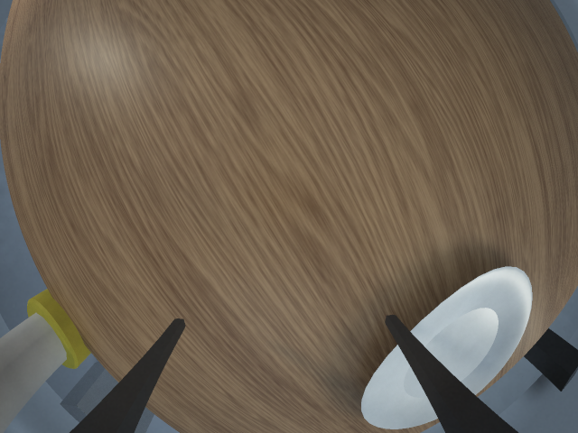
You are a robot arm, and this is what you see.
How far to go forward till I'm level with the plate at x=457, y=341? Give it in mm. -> 24 millimeters
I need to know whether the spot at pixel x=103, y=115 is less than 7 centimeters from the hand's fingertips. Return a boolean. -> false
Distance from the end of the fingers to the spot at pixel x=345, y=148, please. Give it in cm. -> 9.5 centimeters
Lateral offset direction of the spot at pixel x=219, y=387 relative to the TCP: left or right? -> left
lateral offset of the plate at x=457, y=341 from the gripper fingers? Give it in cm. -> right: 14.6 centimeters
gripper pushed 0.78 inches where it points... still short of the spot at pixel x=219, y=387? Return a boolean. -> true
